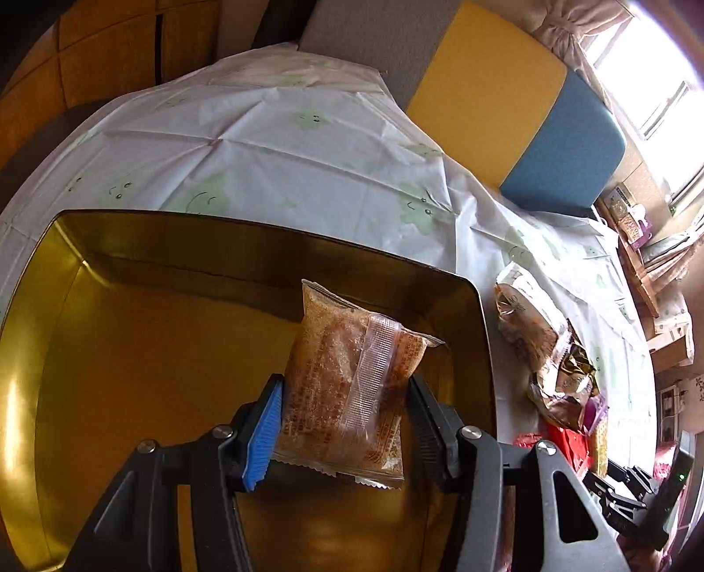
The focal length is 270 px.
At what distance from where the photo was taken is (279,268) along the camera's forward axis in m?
0.149

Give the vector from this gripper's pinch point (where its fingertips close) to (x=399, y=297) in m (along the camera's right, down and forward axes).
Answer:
(0.032, -0.040, 0.027)

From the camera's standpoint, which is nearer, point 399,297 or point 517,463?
point 517,463

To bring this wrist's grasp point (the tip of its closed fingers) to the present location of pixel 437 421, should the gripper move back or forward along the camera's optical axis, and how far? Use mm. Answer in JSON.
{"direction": "back", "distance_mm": 52}

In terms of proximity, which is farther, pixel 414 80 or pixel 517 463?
pixel 414 80

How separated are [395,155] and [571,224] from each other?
0.818m

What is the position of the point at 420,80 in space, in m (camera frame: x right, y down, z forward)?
(0.210, -0.634, 0.539)

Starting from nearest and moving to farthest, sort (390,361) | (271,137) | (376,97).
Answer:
1. (390,361)
2. (271,137)
3. (376,97)

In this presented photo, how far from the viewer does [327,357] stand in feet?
0.387

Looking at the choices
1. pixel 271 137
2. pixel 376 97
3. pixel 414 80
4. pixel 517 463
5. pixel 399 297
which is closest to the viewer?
pixel 517 463

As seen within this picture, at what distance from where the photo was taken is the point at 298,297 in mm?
164

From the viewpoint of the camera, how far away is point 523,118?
52.6cm

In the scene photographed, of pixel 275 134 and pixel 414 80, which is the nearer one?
pixel 275 134

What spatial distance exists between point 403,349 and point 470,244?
171mm

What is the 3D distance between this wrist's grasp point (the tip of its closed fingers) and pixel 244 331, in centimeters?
6.4

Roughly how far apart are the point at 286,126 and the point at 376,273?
0.718 ft

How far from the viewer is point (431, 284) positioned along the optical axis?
0.478 ft

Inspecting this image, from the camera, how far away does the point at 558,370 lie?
0.179 meters

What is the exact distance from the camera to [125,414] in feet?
0.353

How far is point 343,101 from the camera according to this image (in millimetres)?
287

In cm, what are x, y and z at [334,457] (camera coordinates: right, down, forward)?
(-0.5, 6.4, 10.4)

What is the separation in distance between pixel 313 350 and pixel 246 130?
0.805 feet

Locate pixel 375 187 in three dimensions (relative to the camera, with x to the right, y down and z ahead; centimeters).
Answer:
(2.8, -11.0, 23.2)

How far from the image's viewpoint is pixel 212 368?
135mm

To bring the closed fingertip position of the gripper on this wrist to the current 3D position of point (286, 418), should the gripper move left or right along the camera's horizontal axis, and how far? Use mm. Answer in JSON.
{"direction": "left", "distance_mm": 25}

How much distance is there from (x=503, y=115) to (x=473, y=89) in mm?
118

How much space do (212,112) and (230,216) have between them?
0.590 feet
